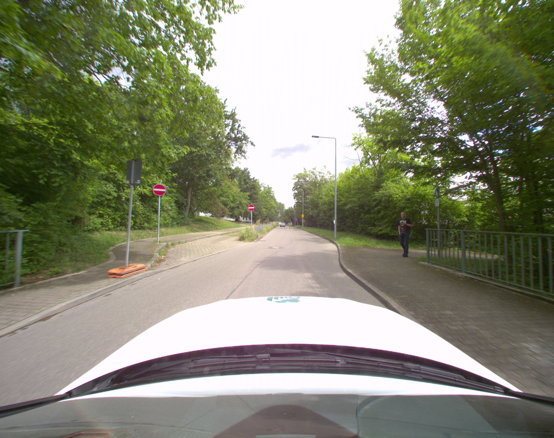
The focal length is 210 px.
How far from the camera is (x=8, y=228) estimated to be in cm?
415

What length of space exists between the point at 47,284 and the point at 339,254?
8.75m

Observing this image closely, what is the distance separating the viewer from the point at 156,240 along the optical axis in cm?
1217

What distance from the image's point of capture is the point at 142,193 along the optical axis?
13754 mm

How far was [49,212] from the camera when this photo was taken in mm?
4781

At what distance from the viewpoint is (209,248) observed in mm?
10600

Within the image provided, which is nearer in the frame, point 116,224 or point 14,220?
point 14,220

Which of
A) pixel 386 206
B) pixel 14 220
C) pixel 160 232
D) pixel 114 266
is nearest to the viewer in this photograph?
pixel 14 220

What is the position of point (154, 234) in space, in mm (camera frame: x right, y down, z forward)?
(-8778, 1130, 14422)

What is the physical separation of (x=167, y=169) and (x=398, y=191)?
42.7 ft

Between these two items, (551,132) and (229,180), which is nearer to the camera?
(551,132)

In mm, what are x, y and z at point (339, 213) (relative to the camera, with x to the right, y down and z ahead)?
(6854, -441, 24060)

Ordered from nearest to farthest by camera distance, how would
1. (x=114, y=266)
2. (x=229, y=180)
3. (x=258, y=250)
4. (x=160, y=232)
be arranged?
(x=114, y=266) → (x=258, y=250) → (x=160, y=232) → (x=229, y=180)

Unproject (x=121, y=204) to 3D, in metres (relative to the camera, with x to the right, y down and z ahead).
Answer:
(-9.65, -0.80, 12.55)

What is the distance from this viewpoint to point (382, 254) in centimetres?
869

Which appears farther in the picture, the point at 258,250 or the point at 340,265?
the point at 258,250

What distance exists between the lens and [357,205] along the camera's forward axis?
16146mm

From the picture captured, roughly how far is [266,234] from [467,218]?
17134 millimetres

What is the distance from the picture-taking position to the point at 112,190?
407 inches

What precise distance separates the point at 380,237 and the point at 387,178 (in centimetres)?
435

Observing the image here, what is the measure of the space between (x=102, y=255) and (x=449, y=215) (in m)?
16.3

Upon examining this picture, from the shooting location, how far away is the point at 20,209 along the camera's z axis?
12.6 ft

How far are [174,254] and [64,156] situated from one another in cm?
474
